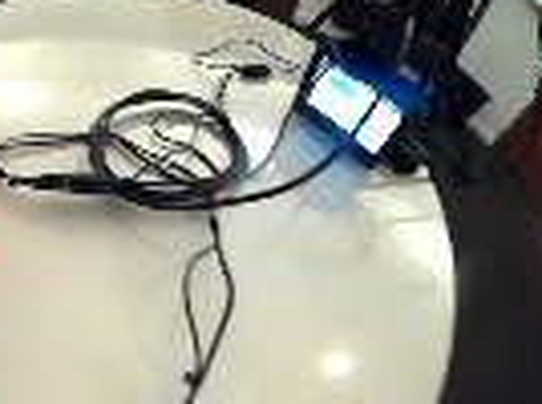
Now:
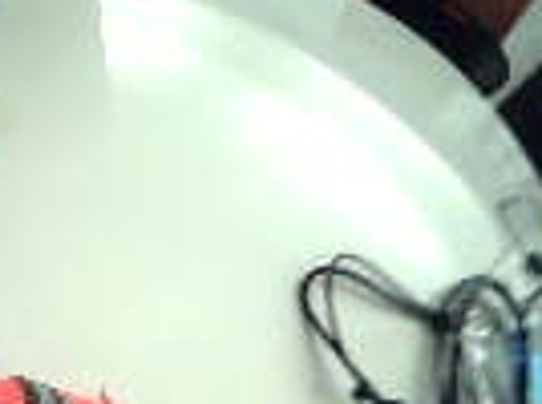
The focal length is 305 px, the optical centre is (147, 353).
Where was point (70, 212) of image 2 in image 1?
out of view
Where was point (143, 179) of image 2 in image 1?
out of view
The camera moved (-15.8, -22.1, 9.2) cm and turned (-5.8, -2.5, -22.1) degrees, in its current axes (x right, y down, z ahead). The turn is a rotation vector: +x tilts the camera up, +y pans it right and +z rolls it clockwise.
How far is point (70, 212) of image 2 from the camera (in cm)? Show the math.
Match in image 1: out of view, so can't triangulate
Depth by eye: about 16.0 cm
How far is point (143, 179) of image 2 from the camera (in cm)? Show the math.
Match in image 1: out of view, so can't triangulate
Depth by eye: about 16.4 cm
